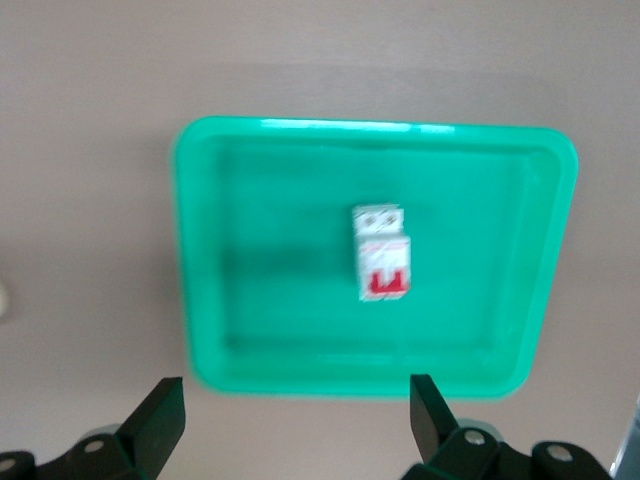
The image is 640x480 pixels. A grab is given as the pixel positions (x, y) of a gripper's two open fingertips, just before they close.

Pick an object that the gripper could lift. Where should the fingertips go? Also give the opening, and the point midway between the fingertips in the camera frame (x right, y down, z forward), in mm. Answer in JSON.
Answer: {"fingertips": [[343, 248], [414, 244]], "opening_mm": 59, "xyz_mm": [47, 4, 325]}

